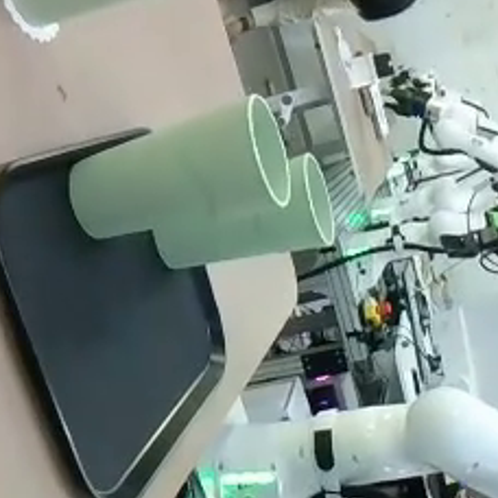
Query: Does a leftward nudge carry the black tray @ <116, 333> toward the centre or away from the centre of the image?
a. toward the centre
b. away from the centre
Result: b.
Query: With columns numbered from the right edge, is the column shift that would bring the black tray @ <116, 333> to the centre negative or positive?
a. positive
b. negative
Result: b.
